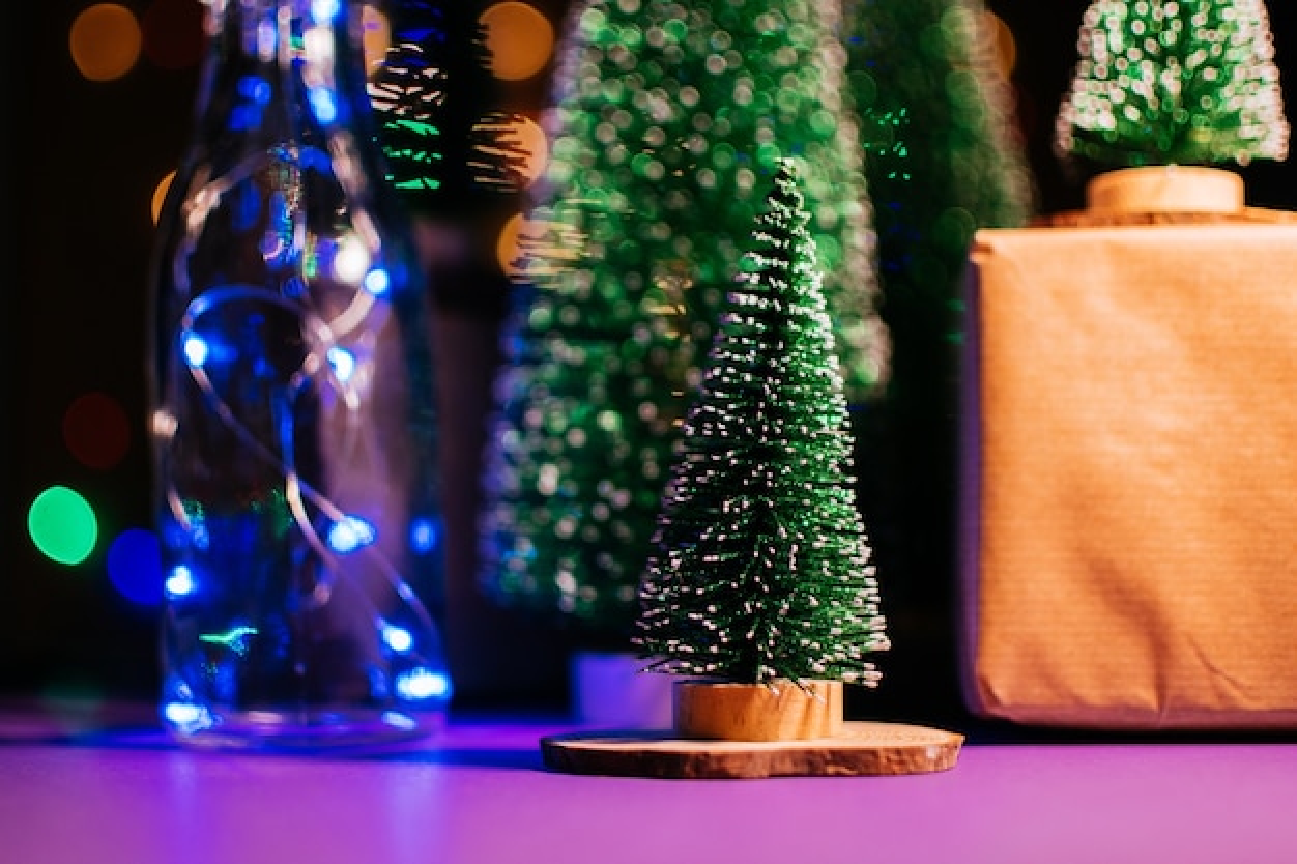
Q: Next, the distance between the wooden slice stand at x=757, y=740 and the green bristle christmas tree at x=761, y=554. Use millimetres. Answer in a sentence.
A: distance from the wooden slice stand at x=757, y=740 to the green bristle christmas tree at x=761, y=554 is roughly 40 millimetres
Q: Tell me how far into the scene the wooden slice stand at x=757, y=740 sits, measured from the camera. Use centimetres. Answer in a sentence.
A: The z-distance from the camera to the wooden slice stand at x=757, y=740 is 60.2 centimetres.
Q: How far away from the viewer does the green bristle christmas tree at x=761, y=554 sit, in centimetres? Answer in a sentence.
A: Seen from the camera, the green bristle christmas tree at x=761, y=554 lies at a depth of 61.2 centimetres.
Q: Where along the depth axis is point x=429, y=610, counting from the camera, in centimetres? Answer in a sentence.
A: Point x=429, y=610 has a depth from the camera of 67.9 centimetres.
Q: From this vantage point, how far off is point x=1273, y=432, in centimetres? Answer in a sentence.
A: The range from the camera to point x=1273, y=432 is 64.2 centimetres.
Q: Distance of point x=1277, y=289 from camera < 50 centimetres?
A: Nope.
